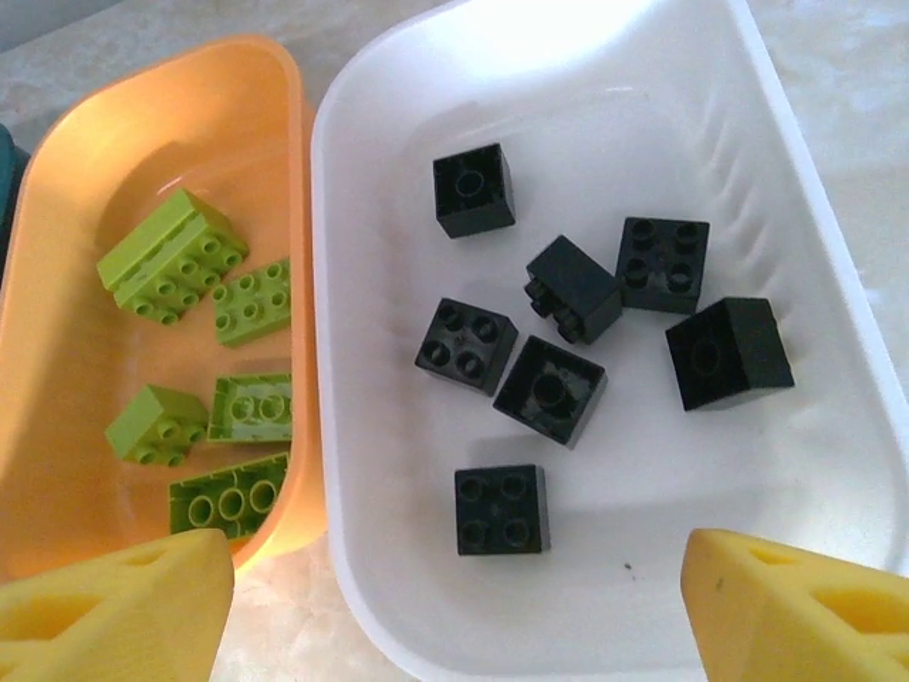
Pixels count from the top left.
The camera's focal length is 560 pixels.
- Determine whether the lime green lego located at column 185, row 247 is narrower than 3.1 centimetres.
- No
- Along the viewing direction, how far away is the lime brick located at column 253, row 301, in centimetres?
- ~27.5 centimetres
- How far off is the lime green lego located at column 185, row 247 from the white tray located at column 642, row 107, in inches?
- ~8.9 inches
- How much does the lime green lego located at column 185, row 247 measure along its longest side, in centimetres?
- ~6.8 centimetres
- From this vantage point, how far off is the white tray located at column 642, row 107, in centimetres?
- ~24.9 centimetres
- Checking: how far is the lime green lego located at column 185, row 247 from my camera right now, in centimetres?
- ~27.5 centimetres
